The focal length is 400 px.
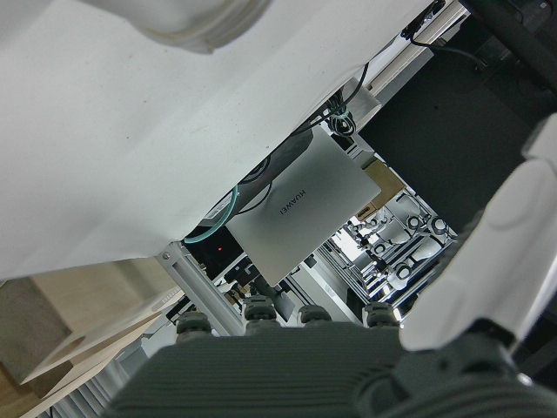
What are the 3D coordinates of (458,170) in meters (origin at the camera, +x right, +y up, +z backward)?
(0.313, 0.073, -0.707)

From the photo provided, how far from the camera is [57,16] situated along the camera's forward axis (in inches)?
6.32

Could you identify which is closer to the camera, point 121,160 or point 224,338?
point 224,338

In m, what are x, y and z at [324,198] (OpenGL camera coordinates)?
(0.094, 0.029, -0.849)

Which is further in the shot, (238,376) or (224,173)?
(224,173)

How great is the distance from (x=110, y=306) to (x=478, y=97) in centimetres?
64.8

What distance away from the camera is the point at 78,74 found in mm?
192

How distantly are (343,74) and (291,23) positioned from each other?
0.668 feet

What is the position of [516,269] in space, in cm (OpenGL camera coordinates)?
(4.3, -1.0, -7.3)

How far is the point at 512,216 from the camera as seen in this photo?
2.87 inches

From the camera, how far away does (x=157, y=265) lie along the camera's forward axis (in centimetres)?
57.5

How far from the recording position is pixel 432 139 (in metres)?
0.716

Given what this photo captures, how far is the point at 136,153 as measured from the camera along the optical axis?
289 mm

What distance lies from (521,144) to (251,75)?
0.549 metres

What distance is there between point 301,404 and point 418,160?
0.710 metres

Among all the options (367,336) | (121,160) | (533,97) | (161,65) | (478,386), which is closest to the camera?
(478,386)

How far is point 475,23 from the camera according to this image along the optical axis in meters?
0.684

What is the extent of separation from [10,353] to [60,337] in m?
0.067

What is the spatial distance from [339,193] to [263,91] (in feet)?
1.649

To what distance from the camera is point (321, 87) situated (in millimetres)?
469

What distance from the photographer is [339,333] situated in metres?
0.090

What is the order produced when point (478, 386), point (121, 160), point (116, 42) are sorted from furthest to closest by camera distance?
point (121, 160) → point (116, 42) → point (478, 386)

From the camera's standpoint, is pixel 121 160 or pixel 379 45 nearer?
pixel 121 160
